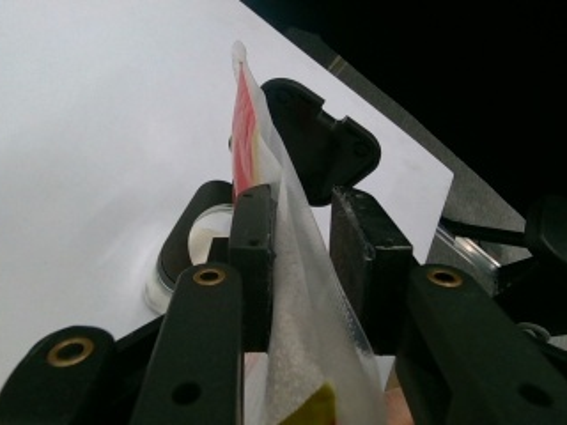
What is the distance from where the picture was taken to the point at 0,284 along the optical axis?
0.763 ft

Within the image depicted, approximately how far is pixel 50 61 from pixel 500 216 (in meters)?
1.559

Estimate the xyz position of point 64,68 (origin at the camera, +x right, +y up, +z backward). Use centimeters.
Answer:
(-18.2, 12.0, -30.9)

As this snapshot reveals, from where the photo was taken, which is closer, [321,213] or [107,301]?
[107,301]

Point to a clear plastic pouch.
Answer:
(291, 266)

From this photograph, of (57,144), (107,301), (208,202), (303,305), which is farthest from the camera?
(57,144)

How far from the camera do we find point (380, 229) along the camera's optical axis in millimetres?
88

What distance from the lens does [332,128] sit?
193 mm

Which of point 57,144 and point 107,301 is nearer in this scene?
point 107,301

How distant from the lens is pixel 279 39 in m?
0.438

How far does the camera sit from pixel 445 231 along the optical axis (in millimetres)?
1394

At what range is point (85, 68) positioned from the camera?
31.7 cm

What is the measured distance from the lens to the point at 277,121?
19.6cm

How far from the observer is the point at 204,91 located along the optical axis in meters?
0.363

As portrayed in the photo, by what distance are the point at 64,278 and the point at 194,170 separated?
13.0cm

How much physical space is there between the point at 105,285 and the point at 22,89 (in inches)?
6.66

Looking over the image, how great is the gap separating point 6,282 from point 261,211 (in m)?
0.225

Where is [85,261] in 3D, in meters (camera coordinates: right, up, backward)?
(-0.137, -0.034, -0.260)
